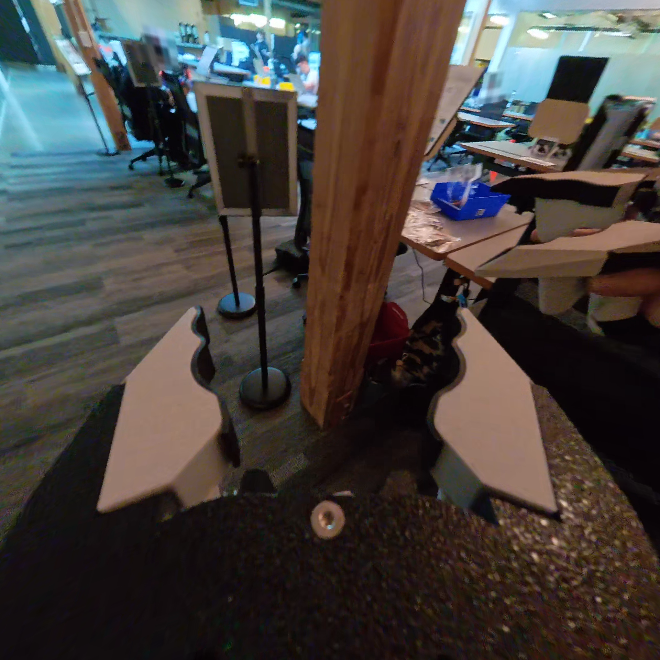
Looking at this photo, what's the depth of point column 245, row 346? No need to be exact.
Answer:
1.6 metres
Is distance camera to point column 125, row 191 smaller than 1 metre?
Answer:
No
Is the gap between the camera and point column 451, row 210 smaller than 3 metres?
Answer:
Yes
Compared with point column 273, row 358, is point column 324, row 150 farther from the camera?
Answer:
No
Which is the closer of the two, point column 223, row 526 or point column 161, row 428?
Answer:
Point column 223, row 526
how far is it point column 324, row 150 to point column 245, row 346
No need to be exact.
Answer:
1.2 metres
